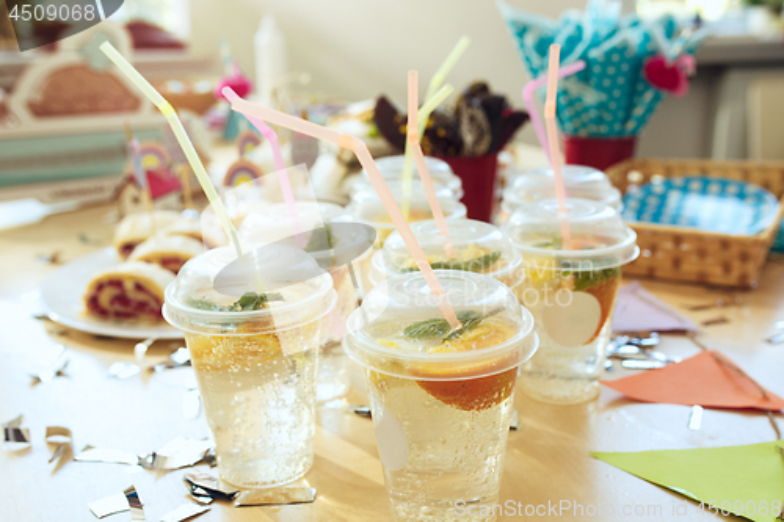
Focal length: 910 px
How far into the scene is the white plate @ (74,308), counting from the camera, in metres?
About 0.757 m.
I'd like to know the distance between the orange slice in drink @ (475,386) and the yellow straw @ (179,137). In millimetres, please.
Approximately 214 mm.
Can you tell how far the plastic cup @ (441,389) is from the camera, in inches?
About 18.0 in.
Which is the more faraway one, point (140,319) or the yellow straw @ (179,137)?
I think point (140,319).
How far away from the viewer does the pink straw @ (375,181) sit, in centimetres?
I'd say 48.1 cm.
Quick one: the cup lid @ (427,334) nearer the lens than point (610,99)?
Yes
